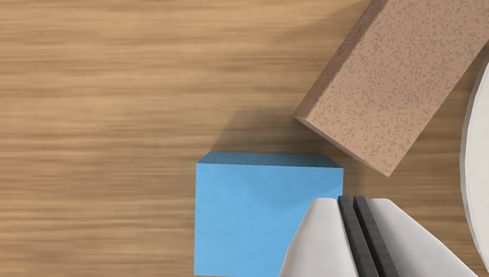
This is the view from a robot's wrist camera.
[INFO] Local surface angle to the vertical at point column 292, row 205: 90°
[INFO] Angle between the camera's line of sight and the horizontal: 85°
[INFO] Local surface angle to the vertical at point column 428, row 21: 90°
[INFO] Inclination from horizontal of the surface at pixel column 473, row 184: 47°
